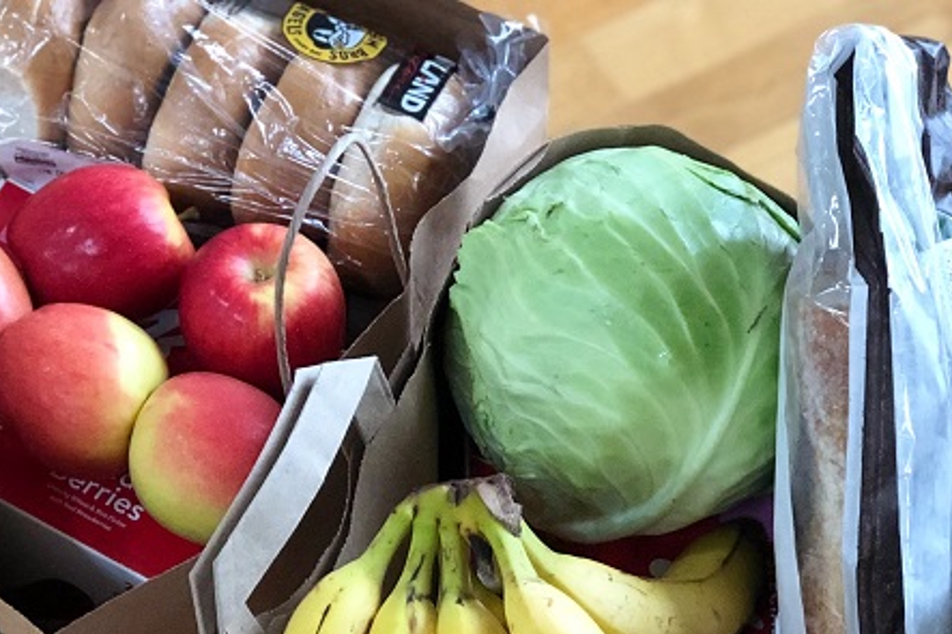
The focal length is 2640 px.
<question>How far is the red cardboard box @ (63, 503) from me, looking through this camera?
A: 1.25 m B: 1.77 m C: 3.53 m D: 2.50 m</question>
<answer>A</answer>
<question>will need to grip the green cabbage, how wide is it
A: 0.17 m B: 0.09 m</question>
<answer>A</answer>
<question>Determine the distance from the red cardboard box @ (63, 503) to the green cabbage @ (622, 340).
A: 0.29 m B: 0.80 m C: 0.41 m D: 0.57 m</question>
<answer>A</answer>
